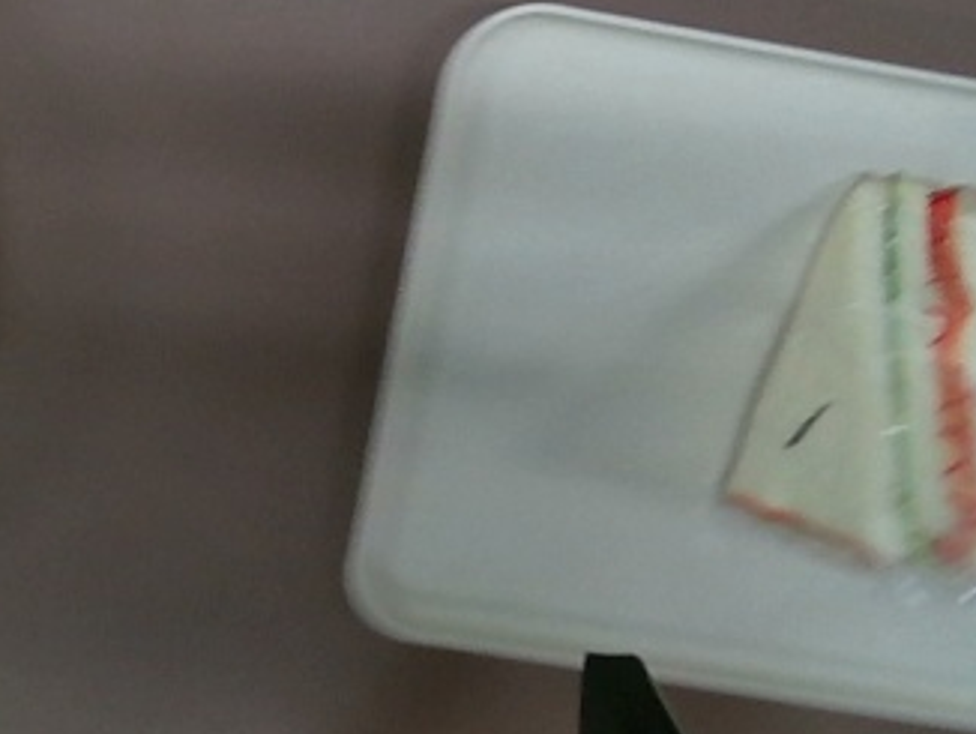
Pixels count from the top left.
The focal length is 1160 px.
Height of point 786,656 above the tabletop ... 0mm.
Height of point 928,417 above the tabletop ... 57mm.
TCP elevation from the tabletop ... 292mm.
